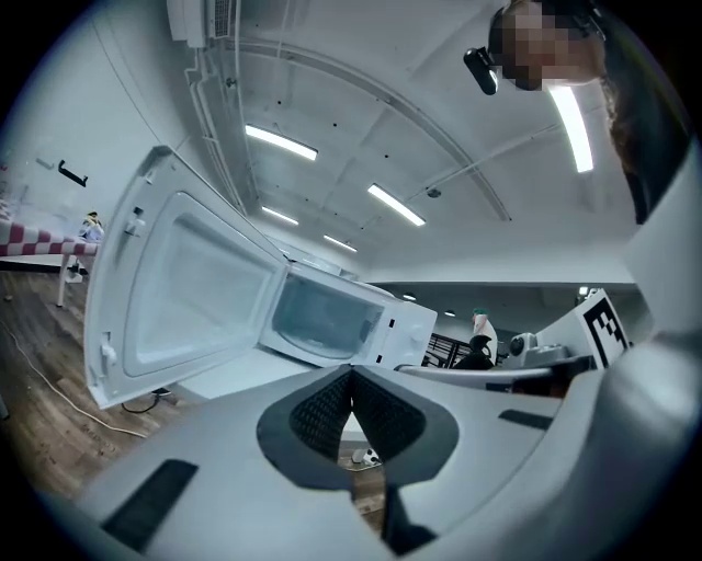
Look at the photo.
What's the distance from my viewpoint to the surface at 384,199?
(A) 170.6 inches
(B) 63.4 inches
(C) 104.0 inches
C
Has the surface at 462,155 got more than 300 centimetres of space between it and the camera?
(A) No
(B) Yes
A
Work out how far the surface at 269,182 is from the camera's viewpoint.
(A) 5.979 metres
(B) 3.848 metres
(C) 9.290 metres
B
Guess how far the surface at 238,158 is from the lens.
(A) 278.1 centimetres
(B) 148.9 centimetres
A
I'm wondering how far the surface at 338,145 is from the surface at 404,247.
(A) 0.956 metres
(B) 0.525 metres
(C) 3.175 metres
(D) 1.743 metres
C
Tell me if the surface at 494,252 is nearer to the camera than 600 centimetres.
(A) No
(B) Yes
B
